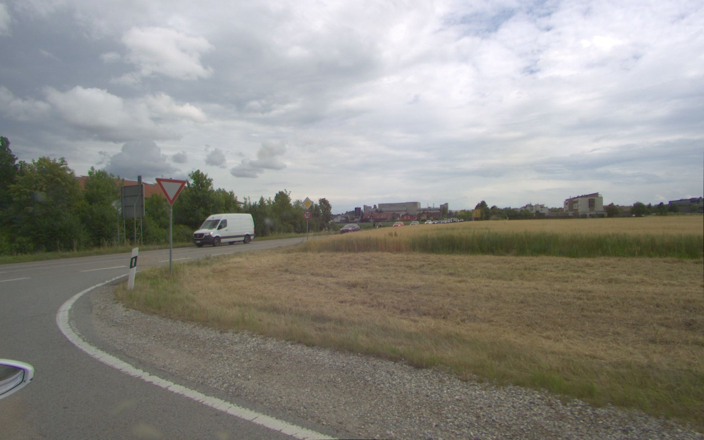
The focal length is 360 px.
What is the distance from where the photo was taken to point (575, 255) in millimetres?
14921

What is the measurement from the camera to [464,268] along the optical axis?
12.2 metres

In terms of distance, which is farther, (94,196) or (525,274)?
(94,196)

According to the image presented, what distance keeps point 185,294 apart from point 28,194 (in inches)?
1147

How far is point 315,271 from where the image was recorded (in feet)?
37.2

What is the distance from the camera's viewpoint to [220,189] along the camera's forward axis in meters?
54.5

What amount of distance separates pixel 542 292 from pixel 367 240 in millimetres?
10725

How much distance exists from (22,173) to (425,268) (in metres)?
37.6

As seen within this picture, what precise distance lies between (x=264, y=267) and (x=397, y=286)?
5.48m

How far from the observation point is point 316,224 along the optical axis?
2606 inches

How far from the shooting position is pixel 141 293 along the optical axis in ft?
25.1

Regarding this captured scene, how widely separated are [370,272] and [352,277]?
1211 mm

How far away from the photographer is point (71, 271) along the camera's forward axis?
39.9 feet

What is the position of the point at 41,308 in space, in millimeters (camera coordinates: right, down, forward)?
(-5678, 1446, 6582)

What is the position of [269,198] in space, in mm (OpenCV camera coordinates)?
(-14895, -4832, 64383)

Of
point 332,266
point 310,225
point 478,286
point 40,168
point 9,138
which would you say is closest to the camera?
point 478,286

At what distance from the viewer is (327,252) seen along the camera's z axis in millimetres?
17940

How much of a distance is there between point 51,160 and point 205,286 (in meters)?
31.1

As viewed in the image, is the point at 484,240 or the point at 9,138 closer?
the point at 484,240

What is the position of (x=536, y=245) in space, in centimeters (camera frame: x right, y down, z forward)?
(808, 80, 1576)

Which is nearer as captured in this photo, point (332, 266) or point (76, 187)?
point (332, 266)

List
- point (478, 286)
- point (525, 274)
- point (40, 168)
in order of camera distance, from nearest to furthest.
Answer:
point (478, 286) < point (525, 274) < point (40, 168)

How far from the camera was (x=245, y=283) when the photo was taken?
9536 millimetres
